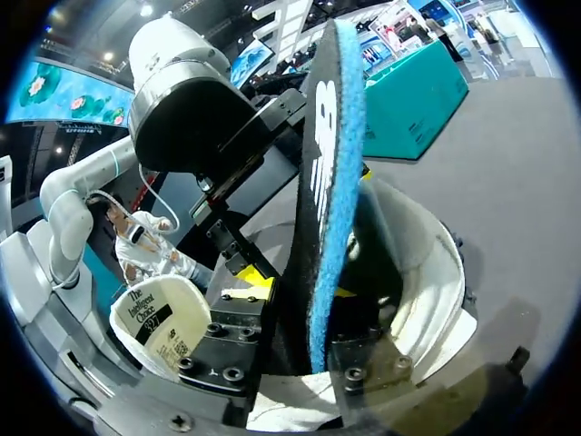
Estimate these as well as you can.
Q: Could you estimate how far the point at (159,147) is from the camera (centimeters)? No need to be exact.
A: About 8 cm
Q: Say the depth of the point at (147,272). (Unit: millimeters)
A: About 1055 mm
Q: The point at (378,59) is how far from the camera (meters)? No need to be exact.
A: About 4.65 m
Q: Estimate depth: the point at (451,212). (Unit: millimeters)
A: About 153 mm
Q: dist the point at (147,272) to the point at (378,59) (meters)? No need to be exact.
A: About 7.74 m
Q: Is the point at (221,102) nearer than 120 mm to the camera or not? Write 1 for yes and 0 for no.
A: 1
